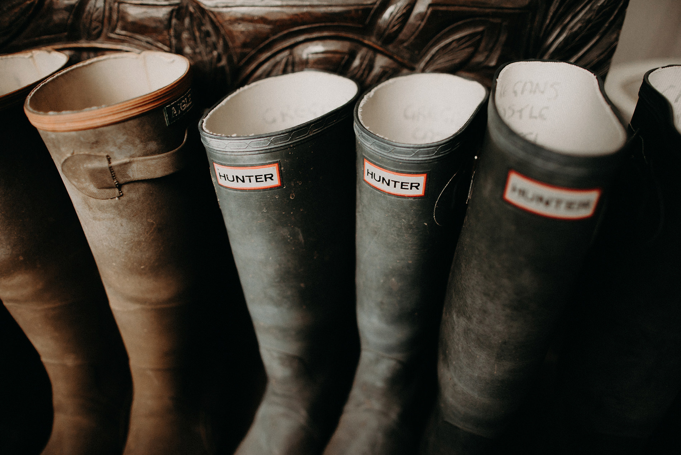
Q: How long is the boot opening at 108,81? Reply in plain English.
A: The longest side of the boot opening at 108,81 is approximately 16.3 cm.
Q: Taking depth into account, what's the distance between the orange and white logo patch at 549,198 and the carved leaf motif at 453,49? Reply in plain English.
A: As the crow flies, the orange and white logo patch at 549,198 to the carved leaf motif at 453,49 is 22.4 cm.
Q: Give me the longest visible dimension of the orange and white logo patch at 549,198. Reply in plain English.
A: The estimated length of the orange and white logo patch at 549,198 is 5.5 cm.
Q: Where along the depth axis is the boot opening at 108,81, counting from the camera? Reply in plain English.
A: From the viewpoint of this photo, the boot opening at 108,81 is 45.9 cm away.
